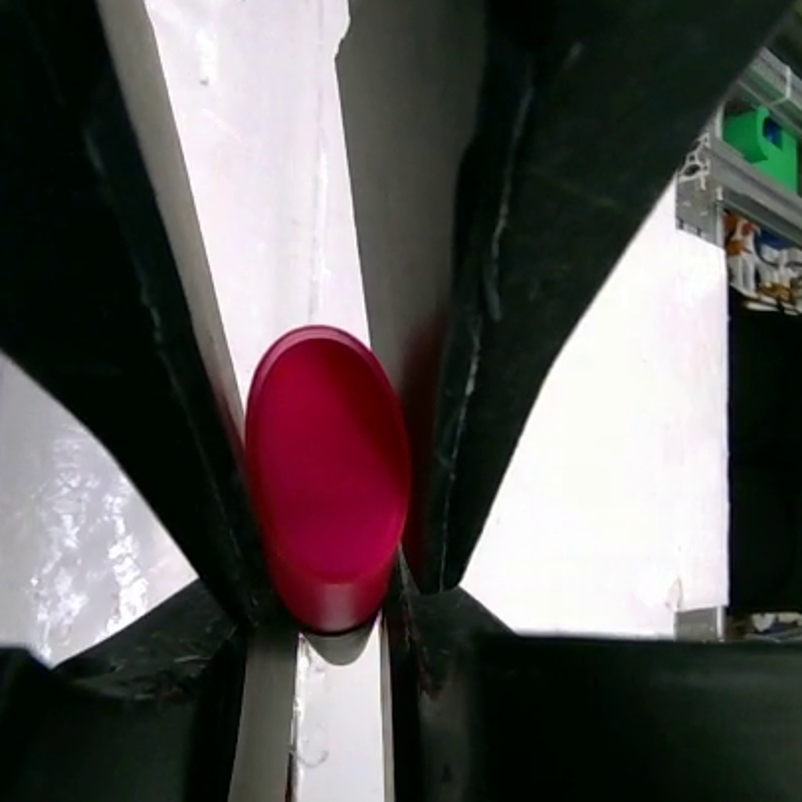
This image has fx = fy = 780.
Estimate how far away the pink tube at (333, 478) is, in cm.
7.8
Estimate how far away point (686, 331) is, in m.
0.63
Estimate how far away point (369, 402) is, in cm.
8.3
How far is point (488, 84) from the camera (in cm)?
4.8
